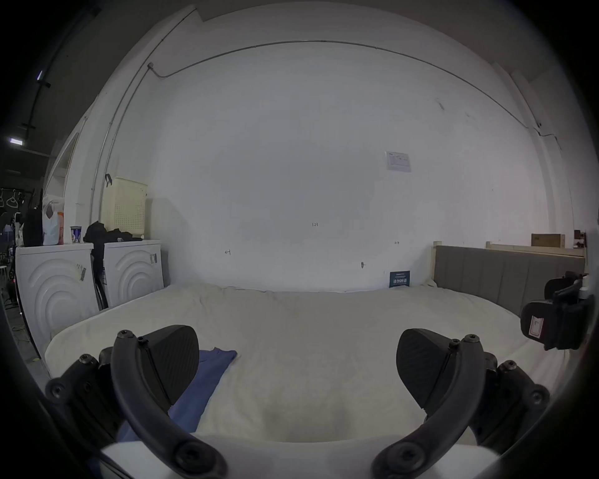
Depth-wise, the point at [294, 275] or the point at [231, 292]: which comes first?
The point at [231, 292], I think.
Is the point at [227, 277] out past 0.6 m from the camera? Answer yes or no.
Yes
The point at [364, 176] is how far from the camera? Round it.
1.2 m from the camera.
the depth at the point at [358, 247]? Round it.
Its depth is about 1.2 m.
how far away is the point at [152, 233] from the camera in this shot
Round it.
The depth is 1.3 m.
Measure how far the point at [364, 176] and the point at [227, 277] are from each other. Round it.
~1.3 m
